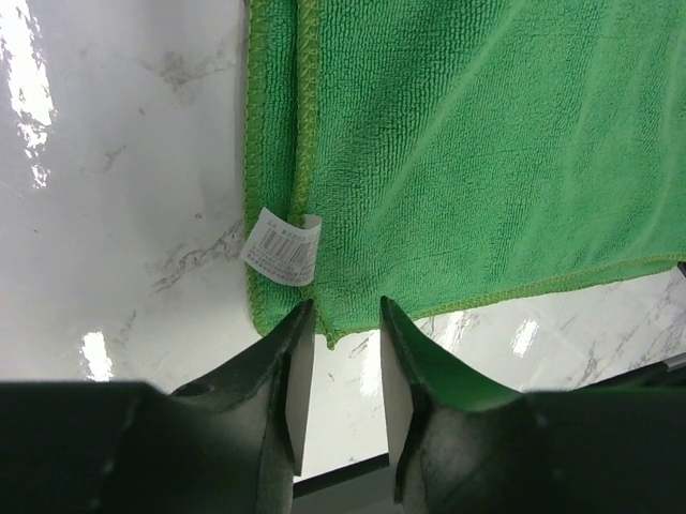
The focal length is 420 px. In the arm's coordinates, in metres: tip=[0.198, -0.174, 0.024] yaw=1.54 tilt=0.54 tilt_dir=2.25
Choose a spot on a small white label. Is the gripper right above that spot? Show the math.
Small white label: pixel (280, 251)
Going straight down, the gripper lands at: (329, 289)
Offset right in the picture: about -0.019 m
Offset up in the picture: about 0.023 m
Picture right, in the arm's axes = (cos(yaw), sin(yaw)) = (cos(1.54), sin(1.54)) = (0.031, 1.000)
Picture up, in the arm's axes = (-sin(yaw), cos(yaw)) = (-1.000, 0.031)
Move = offset right * picture right + offset up * picture up = -0.019 * (0.031, 1.000) + 0.023 * (-1.000, 0.031) = (-0.024, -0.018) m
Goal = tip + move = (0.198, -0.174) + (-0.024, -0.018) = (0.174, -0.192) m
Length of the move = sqrt((-0.024)^2 + (-0.018)^2) = 0.030 m
Lined up (within 0.02 m)? 0.030 >= 0.02, so no
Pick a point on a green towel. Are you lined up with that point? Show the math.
Green towel: pixel (485, 154)
Going straight down, the gripper lands at: (329, 289)
Offset right in the picture: about 0.063 m
Offset up in the picture: about 0.045 m
Picture right, in the arm's axes = (cos(yaw), sin(yaw)) = (cos(1.54), sin(1.54)) = (0.031, 1.000)
Picture up, in the arm's axes = (-sin(yaw), cos(yaw)) = (-1.000, 0.031)
Move = offset right * picture right + offset up * picture up = 0.063 * (0.031, 1.000) + 0.045 * (-1.000, 0.031) = (-0.043, 0.064) m
Goal = tip + move = (0.198, -0.174) + (-0.043, 0.064) = (0.155, -0.110) m
Length of the move = sqrt((-0.043)^2 + 0.064^2) = 0.077 m
Lined up (within 0.02 m)? 0.077 >= 0.02, so no
